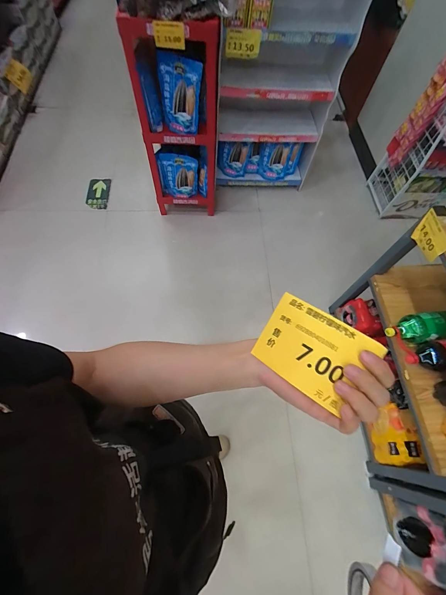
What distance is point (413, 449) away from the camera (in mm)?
1072

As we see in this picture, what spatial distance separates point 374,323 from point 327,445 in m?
0.651

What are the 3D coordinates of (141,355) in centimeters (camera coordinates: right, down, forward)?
(-9.4, 6.7, 32.0)

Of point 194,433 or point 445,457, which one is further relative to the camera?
point 445,457

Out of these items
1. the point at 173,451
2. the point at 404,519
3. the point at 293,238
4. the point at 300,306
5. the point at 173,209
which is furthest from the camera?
the point at 293,238

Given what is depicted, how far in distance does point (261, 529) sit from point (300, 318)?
137.9 cm

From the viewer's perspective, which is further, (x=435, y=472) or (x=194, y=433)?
(x=435, y=472)

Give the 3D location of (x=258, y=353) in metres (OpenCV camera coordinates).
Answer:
(0.036, 0.057, 0.281)

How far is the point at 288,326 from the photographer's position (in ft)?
0.905

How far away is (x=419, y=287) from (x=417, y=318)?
25.4 cm

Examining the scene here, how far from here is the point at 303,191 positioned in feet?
7.004

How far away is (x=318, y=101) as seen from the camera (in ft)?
4.721

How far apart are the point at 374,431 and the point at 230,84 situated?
67.98 inches

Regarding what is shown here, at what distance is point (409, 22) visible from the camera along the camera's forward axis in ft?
5.167

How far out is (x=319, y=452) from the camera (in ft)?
4.511

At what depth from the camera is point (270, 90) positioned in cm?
143.0

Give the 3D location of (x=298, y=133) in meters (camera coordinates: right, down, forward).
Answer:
(0.445, -0.968, 1.631)

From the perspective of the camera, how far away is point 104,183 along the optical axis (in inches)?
75.69

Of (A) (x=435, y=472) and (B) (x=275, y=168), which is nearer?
(A) (x=435, y=472)

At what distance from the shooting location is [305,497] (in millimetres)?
1283

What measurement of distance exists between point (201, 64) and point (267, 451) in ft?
5.736

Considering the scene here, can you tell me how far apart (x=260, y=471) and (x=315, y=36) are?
2033 mm

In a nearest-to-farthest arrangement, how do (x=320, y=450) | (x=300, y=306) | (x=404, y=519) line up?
(x=300, y=306) → (x=404, y=519) → (x=320, y=450)
